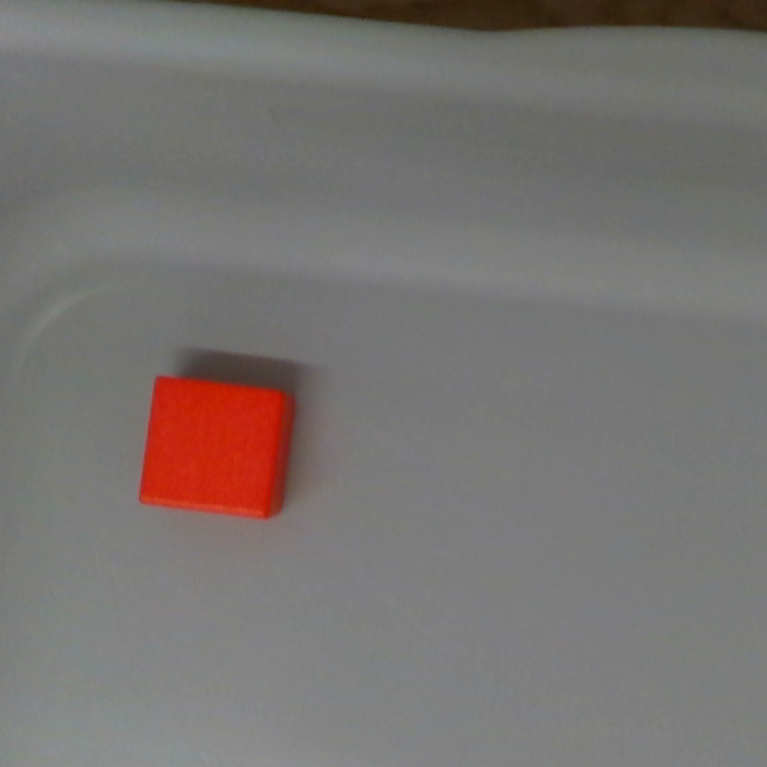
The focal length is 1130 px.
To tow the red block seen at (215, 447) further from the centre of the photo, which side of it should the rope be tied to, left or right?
left
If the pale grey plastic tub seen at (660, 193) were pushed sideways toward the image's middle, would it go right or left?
left
